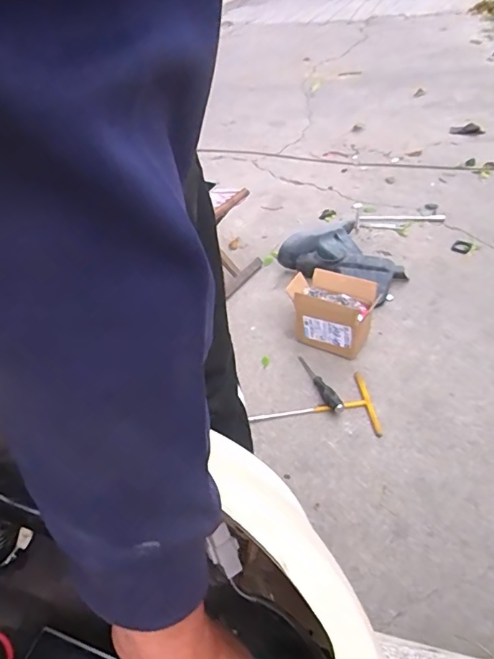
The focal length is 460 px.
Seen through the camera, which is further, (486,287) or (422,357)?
(486,287)

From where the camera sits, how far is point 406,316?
1.27 m

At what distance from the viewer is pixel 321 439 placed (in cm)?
100.5

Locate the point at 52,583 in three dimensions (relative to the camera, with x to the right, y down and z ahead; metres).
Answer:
(-0.194, 0.253, 0.463)

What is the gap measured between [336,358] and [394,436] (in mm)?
251

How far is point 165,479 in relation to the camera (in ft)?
0.57

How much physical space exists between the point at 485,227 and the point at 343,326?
0.78 m

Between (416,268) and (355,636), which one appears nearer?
(355,636)

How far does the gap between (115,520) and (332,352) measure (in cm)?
102.9

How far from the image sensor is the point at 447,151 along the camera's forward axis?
1984 millimetres

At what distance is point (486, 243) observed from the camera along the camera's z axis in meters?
1.45

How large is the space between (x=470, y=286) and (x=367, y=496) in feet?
2.40

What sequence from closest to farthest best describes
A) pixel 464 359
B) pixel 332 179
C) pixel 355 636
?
pixel 355 636 < pixel 464 359 < pixel 332 179

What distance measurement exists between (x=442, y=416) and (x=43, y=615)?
2.808 feet

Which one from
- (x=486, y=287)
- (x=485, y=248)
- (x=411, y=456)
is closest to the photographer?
(x=411, y=456)

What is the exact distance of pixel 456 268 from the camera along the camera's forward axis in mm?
1391

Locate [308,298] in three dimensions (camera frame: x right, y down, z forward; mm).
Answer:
(151, -75, 1141)

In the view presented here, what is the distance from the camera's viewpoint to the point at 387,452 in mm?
973

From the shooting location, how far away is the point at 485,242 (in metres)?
1.46

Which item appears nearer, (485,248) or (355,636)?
(355,636)

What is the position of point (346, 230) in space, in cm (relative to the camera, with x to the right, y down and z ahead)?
(32.8, -32.6, 153.2)

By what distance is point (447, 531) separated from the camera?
0.84m

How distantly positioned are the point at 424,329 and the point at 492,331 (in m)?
0.17
